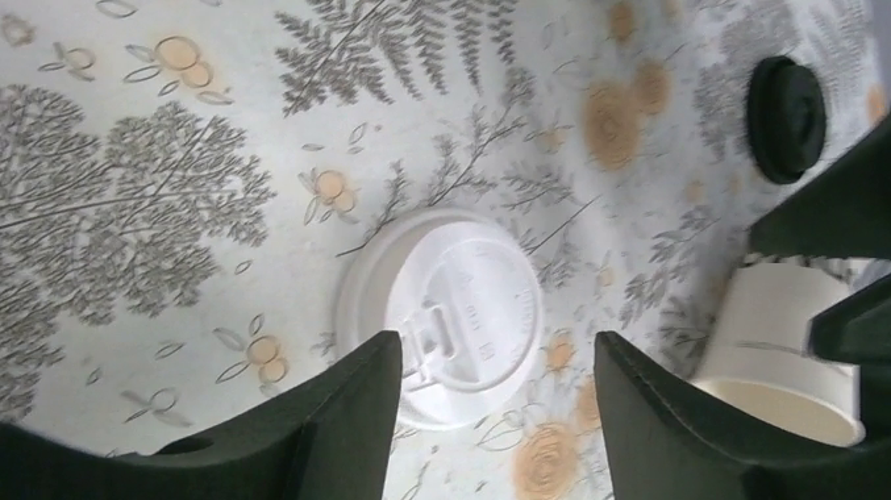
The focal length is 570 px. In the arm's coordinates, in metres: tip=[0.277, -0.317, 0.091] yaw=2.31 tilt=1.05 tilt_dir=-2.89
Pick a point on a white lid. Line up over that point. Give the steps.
White lid: pixel (441, 284)
Where the gripper would land: (389, 317)
Gap right in the picture ~ 0.024 m
Gap up in the picture ~ 0.011 m
Picture right, in the arm's axes = (cos(yaw), sin(yaw)) = (cos(2.31), sin(2.31)) = (-0.674, 0.739)
Picture up, in the arm's axes = (-sin(yaw), cos(yaw)) = (-0.739, -0.674)
Move = gap right * picture right + gap up * picture up = 0.024 * (-0.674, 0.739) + 0.011 * (-0.739, -0.674) = (-0.024, 0.010) m
New position = tip + move = (0.277, -0.317) + (-0.024, 0.010) = (0.253, -0.307) m
Distance to move = sqrt((-0.024)**2 + 0.010**2) = 0.026 m
Already lined up (within 0.02 m)? 0.026 >= 0.02, so no
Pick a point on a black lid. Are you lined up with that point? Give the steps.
Black lid: pixel (786, 112)
Where the gripper would land: (389, 317)
Gap right in the picture ~ 0.284 m
Gap up in the picture ~ 0.119 m
Picture right, in the arm's axes = (cos(yaw), sin(yaw)) = (cos(2.31), sin(2.31)) = (-0.674, 0.739)
Picture up, in the arm's axes = (-sin(yaw), cos(yaw)) = (-0.739, -0.674)
Move = gap right * picture right + gap up * picture up = 0.284 * (-0.674, 0.739) + 0.119 * (-0.739, -0.674) = (-0.279, 0.130) m
New position = tip + move = (0.277, -0.317) + (-0.279, 0.130) = (-0.002, -0.187) m
Distance to move = sqrt((-0.279)**2 + 0.130**2) = 0.308 m
Lined up (within 0.02 m)? 0.308 >= 0.02, so no
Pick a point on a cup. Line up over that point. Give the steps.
Cup: pixel (762, 375)
Where the gripper would land: (389, 317)
Gap right in the picture ~ 0.192 m
Gap up in the picture ~ -0.039 m
Picture right, in the arm's axes = (cos(yaw), sin(yaw)) = (cos(2.31), sin(2.31)) = (-0.674, 0.739)
Picture up, in the arm's axes = (-sin(yaw), cos(yaw)) = (-0.739, -0.674)
Move = gap right * picture right + gap up * picture up = 0.192 * (-0.674, 0.739) + (-0.039) * (-0.739, -0.674) = (-0.101, 0.168) m
New position = tip + move = (0.277, -0.317) + (-0.101, 0.168) = (0.176, -0.149) m
Distance to move = sqrt((-0.101)**2 + 0.168**2) = 0.196 m
Already lined up (within 0.02 m)? 0.196 >= 0.02, so no
